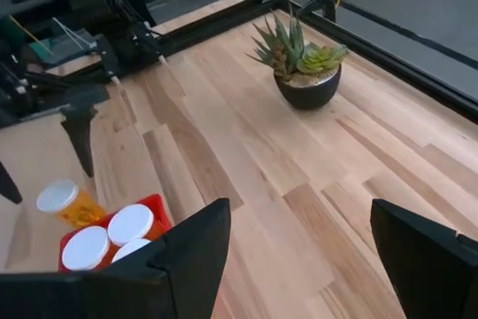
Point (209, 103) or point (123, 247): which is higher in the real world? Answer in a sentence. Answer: Point (123, 247) is higher.
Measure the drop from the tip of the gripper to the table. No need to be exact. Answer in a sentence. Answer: The tips are 21 centimetres up.
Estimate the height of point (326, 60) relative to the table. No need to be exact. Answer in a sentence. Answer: It's 7 centimetres up.
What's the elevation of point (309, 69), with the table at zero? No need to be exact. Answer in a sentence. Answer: It's 7 centimetres up.
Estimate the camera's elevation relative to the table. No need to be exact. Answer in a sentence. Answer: It's 31 centimetres up.
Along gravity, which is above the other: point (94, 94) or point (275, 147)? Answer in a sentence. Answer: Point (94, 94) is higher.
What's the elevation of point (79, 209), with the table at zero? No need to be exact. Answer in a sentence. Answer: Its height is 4 centimetres.
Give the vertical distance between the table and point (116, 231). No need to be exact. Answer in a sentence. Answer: Its height is 7 centimetres.
